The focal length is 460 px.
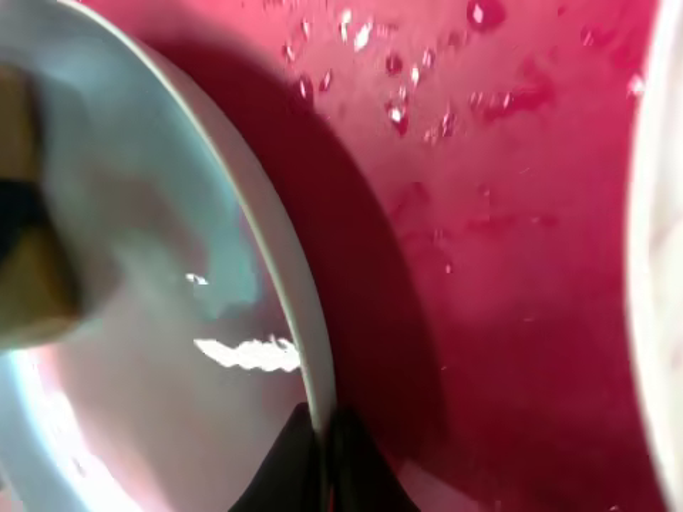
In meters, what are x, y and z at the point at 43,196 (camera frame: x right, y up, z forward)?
(-0.094, 0.019, 0.141)

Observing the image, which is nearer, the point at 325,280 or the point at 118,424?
the point at 325,280

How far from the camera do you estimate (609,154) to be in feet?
0.209

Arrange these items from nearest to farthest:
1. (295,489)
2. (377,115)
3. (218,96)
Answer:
(295,489) < (377,115) < (218,96)

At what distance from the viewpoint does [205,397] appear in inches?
4.96

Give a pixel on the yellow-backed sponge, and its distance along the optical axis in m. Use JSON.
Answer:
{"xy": [12, 302], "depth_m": 0.131}

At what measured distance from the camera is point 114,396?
0.156m

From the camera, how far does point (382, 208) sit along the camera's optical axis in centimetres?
8.6

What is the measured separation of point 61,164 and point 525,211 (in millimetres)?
132

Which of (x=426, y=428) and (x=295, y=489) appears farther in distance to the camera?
(x=426, y=428)

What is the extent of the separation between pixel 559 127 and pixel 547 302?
26 mm

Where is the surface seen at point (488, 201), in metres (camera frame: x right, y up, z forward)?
(0.023, 0.009, 0.074)

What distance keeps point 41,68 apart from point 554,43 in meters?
0.133

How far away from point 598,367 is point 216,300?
0.082 meters

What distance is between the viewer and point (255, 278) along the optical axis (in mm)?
103

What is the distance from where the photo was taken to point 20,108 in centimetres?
13.1

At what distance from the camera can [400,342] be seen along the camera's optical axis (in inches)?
3.53

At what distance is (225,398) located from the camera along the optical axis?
4.74 inches

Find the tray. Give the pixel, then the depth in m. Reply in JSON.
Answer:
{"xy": [500, 243], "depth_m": 0.075}
